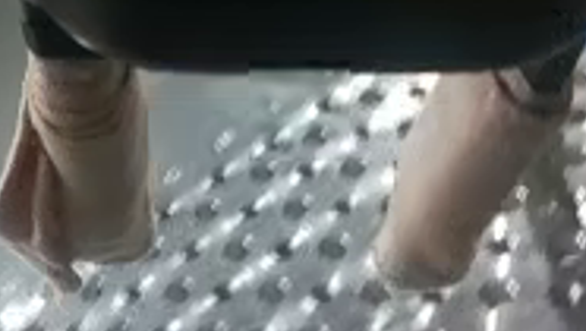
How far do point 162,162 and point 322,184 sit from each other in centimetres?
5.8

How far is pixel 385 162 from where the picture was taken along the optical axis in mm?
263

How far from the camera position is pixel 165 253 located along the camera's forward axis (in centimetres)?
26.8

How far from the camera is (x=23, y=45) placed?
172.2cm

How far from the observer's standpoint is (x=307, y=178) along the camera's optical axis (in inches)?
10.70

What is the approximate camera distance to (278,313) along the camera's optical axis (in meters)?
0.24

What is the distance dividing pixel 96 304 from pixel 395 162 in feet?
0.30

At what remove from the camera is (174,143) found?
0.983 feet

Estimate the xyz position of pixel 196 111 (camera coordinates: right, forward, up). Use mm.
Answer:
(-31, 307, 17)

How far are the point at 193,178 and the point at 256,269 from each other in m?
0.04

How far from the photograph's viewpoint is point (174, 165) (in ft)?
0.96

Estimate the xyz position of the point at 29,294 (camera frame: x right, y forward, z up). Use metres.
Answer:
(-0.077, 0.276, -0.038)

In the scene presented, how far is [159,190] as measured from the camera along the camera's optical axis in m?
0.29

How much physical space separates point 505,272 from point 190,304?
3.21 inches

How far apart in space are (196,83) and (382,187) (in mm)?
88

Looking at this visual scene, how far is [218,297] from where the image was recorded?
25.1 cm

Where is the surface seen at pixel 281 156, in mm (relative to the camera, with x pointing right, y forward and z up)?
(-3, 279, 3)
